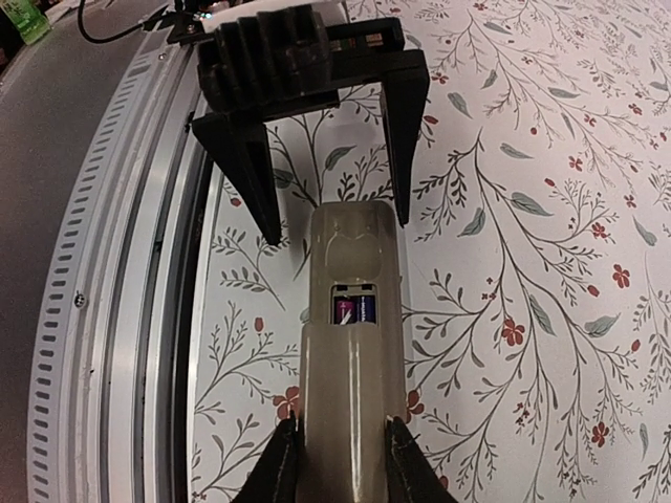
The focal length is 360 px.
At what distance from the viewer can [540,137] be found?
0.787 ft

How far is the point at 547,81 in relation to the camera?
0.267 meters

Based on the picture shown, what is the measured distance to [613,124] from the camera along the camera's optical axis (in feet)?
0.795

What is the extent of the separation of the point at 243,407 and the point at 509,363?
15.0 cm

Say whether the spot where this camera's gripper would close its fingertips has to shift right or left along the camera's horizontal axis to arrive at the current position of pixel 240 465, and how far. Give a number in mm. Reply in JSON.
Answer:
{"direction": "left", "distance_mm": 55}

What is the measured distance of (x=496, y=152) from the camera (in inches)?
9.30

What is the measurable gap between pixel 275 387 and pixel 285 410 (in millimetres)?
14

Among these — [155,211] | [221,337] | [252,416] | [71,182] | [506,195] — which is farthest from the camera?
[71,182]

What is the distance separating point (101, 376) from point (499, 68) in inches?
15.90

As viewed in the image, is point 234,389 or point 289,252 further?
point 289,252

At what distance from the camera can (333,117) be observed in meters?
0.262

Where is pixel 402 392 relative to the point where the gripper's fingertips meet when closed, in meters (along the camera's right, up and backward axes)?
(0.031, -0.018, -0.071)

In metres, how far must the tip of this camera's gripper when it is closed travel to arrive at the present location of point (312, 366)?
0.021

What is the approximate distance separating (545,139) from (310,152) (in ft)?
0.601

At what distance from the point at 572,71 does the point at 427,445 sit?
354 millimetres

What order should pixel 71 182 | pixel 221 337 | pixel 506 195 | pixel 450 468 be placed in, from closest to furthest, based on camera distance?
pixel 450 468, pixel 221 337, pixel 506 195, pixel 71 182

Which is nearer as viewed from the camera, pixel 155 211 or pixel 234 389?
pixel 234 389

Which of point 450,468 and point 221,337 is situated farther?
point 221,337

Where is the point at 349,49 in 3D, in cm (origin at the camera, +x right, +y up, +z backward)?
(0.6, 9.0, -14.5)

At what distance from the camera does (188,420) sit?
182 millimetres

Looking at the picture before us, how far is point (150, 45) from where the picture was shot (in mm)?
349

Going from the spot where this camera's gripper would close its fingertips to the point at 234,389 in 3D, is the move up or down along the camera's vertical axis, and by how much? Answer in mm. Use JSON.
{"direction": "down", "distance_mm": 27}

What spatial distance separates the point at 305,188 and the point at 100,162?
0.201m

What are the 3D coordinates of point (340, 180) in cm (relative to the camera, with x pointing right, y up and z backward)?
(0.2, 4.6, -23.7)

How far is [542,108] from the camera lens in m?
0.252

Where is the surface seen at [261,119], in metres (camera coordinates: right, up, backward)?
(-0.044, 0.075, -0.196)

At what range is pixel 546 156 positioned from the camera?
0.761 ft
